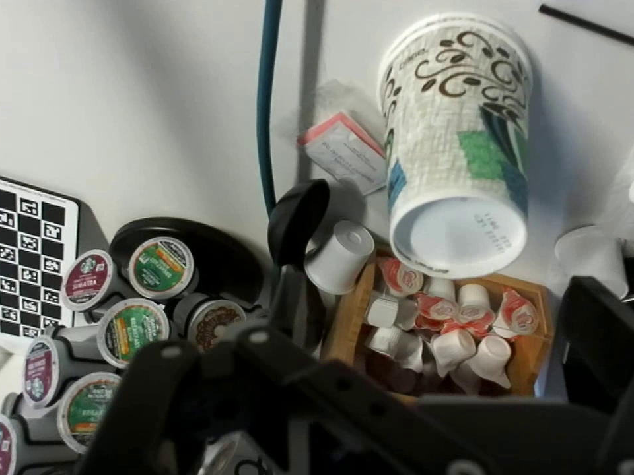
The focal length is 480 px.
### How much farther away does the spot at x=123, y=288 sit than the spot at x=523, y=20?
About 14.0 cm

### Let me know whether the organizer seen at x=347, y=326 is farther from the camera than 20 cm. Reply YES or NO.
YES

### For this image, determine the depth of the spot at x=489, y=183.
About 19.5 cm

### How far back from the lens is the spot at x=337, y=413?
About 8.3 cm

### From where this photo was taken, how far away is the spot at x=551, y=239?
About 37.6 cm

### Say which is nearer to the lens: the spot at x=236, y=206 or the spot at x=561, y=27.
The spot at x=561, y=27

